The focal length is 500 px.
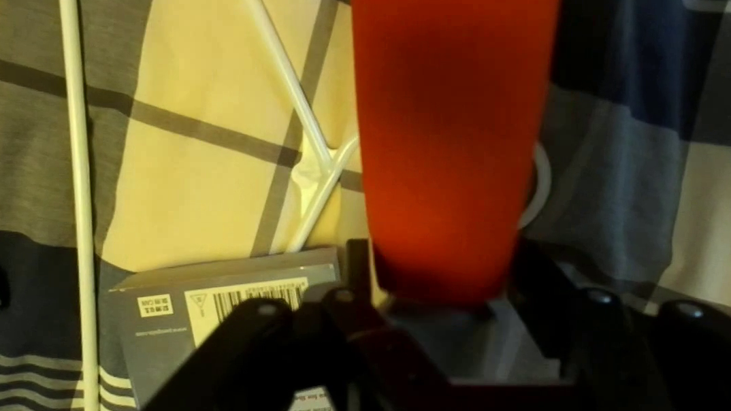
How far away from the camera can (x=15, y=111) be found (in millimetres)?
239

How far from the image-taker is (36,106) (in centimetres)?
23.9

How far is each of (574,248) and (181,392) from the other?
0.729 feet

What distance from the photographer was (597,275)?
0.854ft

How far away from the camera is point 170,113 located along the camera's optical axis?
243 mm

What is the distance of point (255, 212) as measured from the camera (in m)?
0.252

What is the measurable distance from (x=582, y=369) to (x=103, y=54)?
0.243m

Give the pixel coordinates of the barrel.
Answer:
(450, 128)

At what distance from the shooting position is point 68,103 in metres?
0.240

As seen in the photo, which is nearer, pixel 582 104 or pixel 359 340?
pixel 359 340

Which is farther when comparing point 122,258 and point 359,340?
point 122,258

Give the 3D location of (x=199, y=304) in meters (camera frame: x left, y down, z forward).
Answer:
(0.081, 0.048, 0.239)

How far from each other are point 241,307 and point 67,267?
0.607 ft

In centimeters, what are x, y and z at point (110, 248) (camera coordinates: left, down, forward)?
(13.2, 2.2, 25.3)

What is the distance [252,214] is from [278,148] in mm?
36

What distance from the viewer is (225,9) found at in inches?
9.37

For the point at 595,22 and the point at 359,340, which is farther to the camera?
the point at 595,22

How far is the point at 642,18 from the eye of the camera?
240 mm
